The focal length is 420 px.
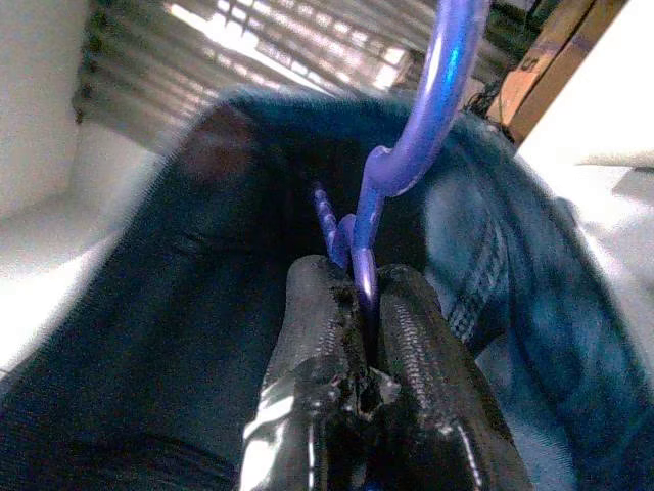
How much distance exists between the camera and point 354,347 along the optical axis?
0.063 meters

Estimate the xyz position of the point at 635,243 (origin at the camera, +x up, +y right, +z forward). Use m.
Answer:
(-0.004, 0.217, 0.288)

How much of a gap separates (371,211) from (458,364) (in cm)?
3.2

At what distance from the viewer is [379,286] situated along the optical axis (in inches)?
3.26

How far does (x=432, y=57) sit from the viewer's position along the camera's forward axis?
2.40 inches

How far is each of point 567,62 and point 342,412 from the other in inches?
45.84

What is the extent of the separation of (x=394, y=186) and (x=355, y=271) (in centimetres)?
2.2

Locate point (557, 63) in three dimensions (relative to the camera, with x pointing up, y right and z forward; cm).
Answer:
(41.4, 55.0, 97.6)

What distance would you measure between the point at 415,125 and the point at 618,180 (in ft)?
1.204

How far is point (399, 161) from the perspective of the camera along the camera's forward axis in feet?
0.223

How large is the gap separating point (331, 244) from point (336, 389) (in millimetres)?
51

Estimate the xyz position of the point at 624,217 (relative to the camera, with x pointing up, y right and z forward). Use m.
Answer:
(0.016, 0.228, 0.313)

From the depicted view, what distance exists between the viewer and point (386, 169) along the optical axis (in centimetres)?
7.0

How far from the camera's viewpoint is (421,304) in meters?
0.072

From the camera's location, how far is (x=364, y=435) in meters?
0.056

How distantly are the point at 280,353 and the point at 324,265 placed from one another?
24mm

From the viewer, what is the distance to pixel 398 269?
8.6cm

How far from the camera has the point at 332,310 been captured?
68 millimetres
